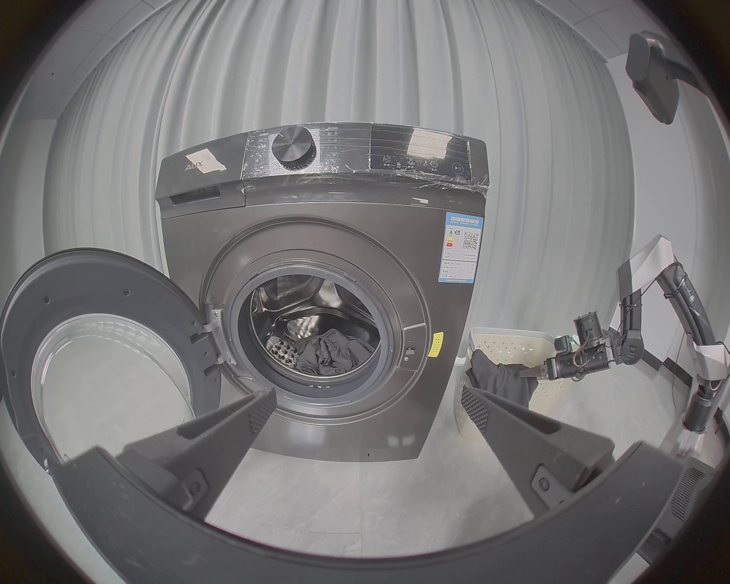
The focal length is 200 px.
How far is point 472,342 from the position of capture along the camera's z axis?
608mm

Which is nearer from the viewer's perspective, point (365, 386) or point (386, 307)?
point (386, 307)

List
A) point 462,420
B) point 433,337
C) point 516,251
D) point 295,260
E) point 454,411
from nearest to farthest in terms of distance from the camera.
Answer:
1. point 295,260
2. point 433,337
3. point 462,420
4. point 454,411
5. point 516,251

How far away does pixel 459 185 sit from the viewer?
9.91 inches

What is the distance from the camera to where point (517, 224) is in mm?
790

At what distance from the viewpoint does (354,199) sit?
0.267 meters

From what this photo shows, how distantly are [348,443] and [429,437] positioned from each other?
329 mm

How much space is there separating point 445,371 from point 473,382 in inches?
8.73

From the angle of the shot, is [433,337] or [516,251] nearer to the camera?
[433,337]

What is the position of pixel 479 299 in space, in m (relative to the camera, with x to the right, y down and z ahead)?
(0.582, 0.043, 0.920)

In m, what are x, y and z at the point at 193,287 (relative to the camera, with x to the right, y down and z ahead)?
(-0.337, -0.007, 0.314)

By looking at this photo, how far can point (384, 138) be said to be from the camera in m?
0.239

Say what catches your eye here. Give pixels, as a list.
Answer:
- open door (99, 357)

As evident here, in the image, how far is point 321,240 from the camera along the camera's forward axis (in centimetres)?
29.6

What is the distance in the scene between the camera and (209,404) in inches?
12.13

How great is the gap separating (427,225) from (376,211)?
80 mm

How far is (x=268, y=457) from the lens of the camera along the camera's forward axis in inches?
19.25

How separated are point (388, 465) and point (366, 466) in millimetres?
69
